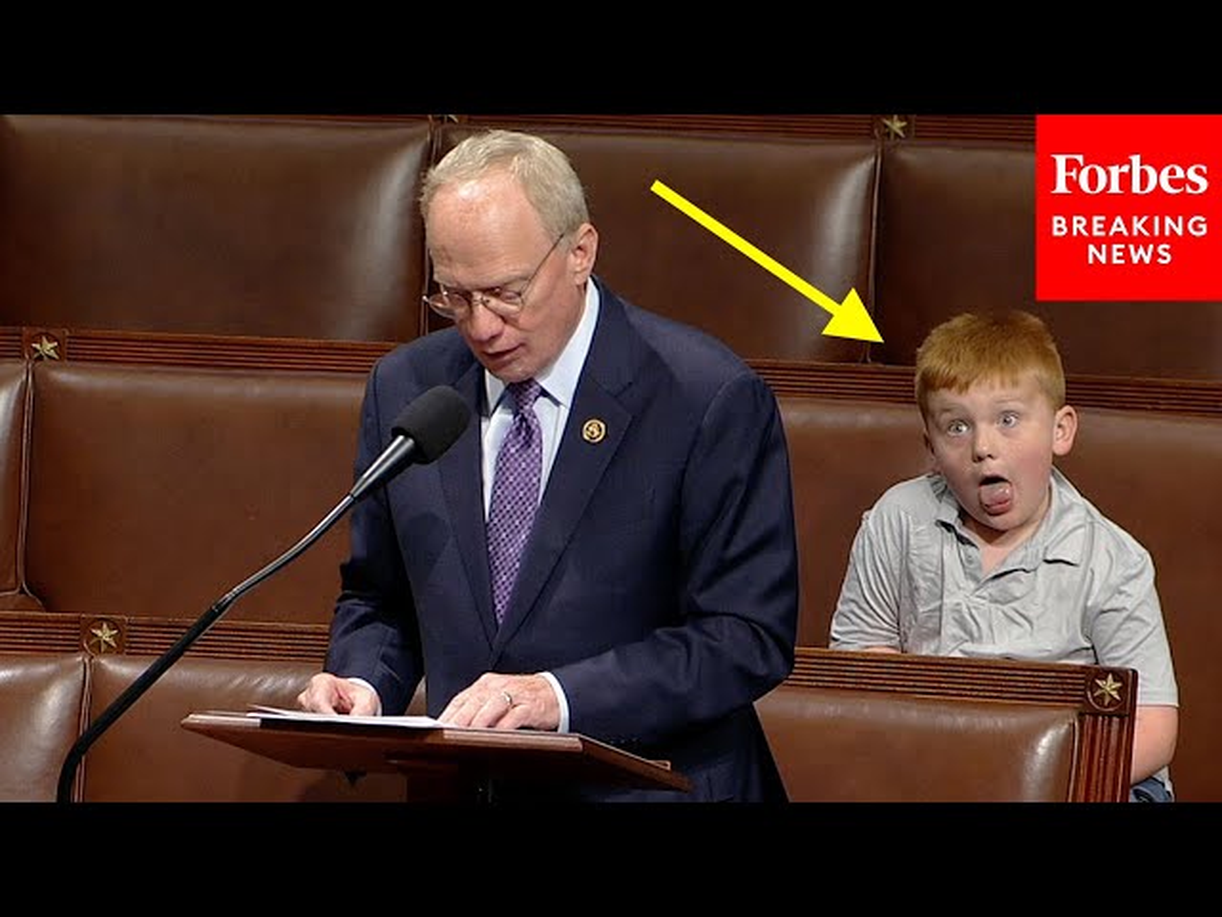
Let's figure out how wide the microphone windscreen at pixel (432, 423) is.
Answer:
Roughly 0.2ft
What is the maximum extent of the eyeglasses at pixel (485, 298)?
Answer:
Roughly 0.5ft
Tell me the width of the man in suit at pixel (598, 514) in the real world.
Answer:
Roughly 1.5ft
